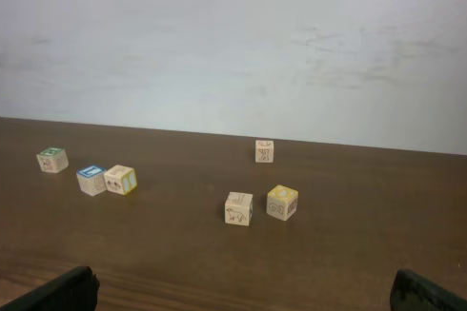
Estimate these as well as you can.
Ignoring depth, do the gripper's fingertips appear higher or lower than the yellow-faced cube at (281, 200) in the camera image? lower
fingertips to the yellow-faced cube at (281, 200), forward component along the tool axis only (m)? 0.267
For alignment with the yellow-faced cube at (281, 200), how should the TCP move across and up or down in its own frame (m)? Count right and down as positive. +0.048, +0.125
